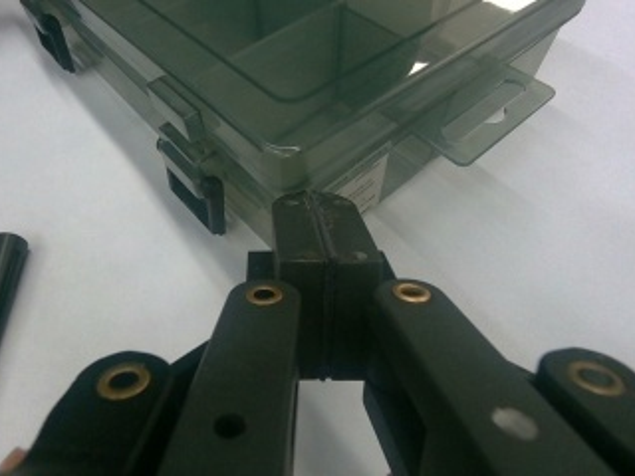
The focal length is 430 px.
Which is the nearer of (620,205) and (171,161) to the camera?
(171,161)

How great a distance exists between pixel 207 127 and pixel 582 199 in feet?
0.407

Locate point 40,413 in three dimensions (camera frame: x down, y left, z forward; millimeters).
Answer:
(48, 75, 110)

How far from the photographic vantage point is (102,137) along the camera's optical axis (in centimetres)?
16.5

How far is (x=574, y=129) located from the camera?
0.553ft

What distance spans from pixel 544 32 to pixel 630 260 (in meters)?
0.075

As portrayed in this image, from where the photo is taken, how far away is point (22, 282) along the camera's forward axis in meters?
0.130

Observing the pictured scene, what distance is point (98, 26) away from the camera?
0.136 metres

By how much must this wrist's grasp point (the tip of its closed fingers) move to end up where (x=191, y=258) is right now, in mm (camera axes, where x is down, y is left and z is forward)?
(0, 39, 23)

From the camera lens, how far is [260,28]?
18.1cm

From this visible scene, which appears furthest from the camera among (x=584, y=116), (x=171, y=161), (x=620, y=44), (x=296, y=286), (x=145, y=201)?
(x=620, y=44)

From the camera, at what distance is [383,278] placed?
3.15 inches

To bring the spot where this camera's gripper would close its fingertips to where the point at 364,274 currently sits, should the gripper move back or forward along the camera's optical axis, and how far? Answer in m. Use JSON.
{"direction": "back", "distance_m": 0.036}

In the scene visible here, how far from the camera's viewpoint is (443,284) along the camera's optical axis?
0.436ft

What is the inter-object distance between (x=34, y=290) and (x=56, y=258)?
1.2 cm

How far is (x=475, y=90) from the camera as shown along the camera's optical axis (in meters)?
0.126

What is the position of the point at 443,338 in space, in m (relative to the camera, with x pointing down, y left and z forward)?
(0.014, -0.018, 0.063)

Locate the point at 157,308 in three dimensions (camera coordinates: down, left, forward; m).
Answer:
(0.021, 0.048, 0.126)

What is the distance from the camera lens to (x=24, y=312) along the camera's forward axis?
12.5 centimetres

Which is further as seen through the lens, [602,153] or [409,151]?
[602,153]

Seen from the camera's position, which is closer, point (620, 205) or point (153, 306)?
point (153, 306)

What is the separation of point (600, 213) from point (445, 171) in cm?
5.0

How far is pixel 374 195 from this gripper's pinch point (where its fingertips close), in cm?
3.6

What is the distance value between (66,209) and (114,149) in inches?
1.20

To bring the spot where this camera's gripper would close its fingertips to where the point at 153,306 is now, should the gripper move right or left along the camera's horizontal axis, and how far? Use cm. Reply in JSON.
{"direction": "left", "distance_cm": 4.8}

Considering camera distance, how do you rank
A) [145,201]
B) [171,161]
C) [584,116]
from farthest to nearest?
1. [584,116]
2. [145,201]
3. [171,161]

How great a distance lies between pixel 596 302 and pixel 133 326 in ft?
0.440
